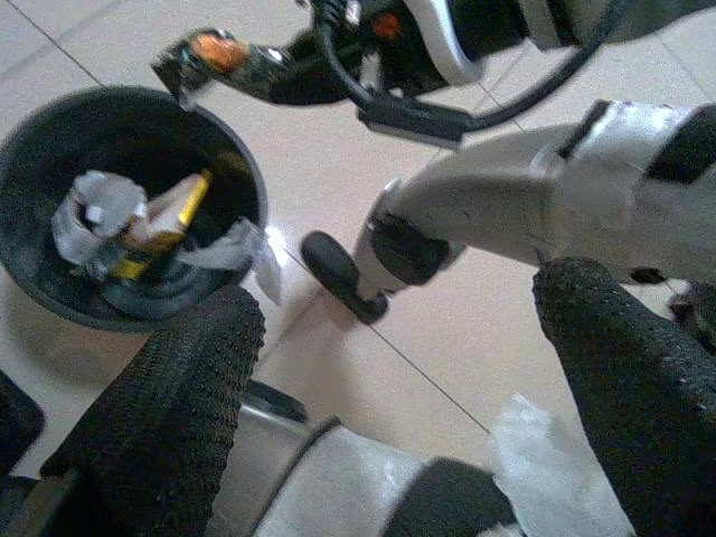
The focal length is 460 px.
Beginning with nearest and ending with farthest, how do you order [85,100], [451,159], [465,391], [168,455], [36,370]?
[168,455] < [451,159] < [85,100] < [36,370] < [465,391]

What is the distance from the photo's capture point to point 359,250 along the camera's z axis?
1.692ft

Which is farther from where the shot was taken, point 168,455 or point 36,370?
point 36,370

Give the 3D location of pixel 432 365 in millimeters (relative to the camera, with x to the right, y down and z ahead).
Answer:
(118, 153, 742)

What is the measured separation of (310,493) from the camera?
16.2 centimetres

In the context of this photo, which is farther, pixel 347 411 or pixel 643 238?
pixel 347 411

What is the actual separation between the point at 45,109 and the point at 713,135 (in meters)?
0.517

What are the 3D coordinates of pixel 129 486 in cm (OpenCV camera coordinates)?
(-3.0, 2.8, 5.9)

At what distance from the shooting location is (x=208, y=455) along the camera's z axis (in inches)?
2.90

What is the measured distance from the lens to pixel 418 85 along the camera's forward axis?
0.211 meters

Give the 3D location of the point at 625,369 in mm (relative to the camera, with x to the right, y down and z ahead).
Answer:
(42, 15, 70)

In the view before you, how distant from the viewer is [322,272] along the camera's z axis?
69.1cm

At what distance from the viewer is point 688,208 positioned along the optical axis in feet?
0.626

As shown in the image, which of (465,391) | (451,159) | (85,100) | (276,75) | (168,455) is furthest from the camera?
(465,391)

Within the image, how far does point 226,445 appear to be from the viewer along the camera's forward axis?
8.1 centimetres

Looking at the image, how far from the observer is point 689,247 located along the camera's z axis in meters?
0.196

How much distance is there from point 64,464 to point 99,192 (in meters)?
0.484

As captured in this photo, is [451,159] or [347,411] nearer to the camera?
[451,159]

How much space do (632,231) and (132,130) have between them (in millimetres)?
504

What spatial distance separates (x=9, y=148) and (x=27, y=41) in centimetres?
31.6

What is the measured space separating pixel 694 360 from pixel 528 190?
20.1 centimetres

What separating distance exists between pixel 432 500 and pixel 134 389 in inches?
4.71

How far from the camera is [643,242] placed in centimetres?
21.2
